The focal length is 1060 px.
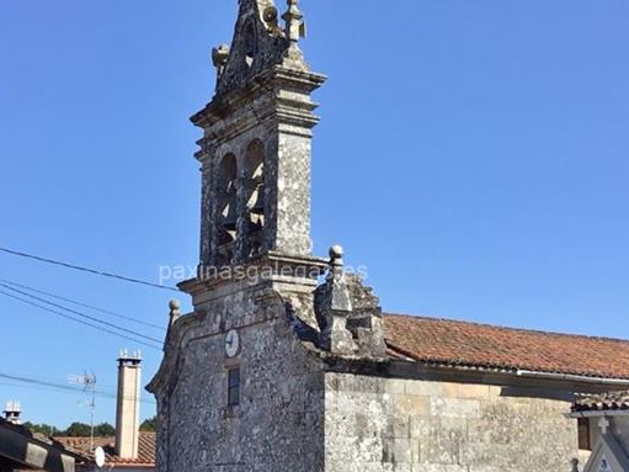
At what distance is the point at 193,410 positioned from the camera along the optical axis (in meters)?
18.5

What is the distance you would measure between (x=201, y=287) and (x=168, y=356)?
1.78 m

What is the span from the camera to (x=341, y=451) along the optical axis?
15.2 m

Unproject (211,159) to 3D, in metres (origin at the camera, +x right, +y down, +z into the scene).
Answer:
(-1.85, -1.36, 18.79)

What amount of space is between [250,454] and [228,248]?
3.57 metres

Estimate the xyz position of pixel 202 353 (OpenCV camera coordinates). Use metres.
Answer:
(-1.99, 2.07, 18.57)

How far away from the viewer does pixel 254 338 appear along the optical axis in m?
17.1

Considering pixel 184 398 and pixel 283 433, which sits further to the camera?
pixel 184 398

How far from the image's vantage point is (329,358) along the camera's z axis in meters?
15.3

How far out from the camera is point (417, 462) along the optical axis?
15.9 metres

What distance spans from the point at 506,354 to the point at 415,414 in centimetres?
257

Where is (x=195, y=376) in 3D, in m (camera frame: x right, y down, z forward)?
(-2.13, 2.51, 18.70)

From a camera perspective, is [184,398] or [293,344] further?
[184,398]

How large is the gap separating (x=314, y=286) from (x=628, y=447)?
219 inches

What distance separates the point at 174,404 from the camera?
19.2m

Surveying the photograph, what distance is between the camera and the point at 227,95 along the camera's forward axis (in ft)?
59.5

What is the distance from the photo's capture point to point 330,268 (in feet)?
52.7

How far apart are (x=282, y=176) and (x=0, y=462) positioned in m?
9.75

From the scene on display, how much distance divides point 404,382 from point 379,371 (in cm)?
49

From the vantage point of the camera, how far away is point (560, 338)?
68.5 ft
